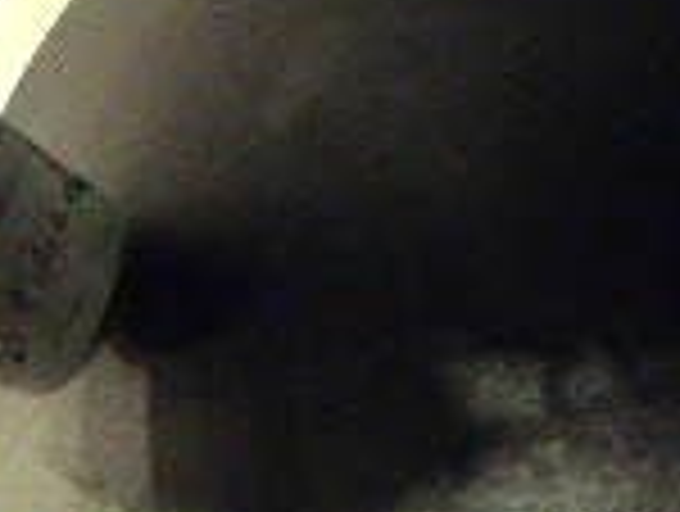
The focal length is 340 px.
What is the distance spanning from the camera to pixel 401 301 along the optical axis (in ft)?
0.212

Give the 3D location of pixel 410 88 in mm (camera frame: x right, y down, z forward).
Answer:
(17, -39, 74)

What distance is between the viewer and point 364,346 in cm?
6.6

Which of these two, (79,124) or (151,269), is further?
(79,124)

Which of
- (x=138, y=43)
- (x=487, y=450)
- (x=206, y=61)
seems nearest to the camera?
(x=487, y=450)

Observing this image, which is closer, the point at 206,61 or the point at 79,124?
the point at 206,61

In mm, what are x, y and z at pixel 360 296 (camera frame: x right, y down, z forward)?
(4, 8, 68)

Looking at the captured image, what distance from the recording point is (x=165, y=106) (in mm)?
110

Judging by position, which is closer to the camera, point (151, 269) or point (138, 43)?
point (151, 269)

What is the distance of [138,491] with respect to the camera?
0.080 m

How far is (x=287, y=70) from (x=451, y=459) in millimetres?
103

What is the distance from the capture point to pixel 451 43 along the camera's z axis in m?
0.072

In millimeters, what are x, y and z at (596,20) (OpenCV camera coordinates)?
(62, -55, 57)

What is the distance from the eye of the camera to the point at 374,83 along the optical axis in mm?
78

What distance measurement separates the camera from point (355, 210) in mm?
73

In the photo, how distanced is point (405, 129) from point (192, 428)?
9.0cm

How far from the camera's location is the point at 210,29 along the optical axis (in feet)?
0.364

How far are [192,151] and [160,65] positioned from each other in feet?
0.189

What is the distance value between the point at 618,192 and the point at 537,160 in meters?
0.016

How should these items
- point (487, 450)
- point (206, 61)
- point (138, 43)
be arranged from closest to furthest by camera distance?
1. point (487, 450)
2. point (206, 61)
3. point (138, 43)

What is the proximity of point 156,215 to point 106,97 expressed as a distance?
9.1 centimetres

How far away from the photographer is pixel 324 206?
7.7cm
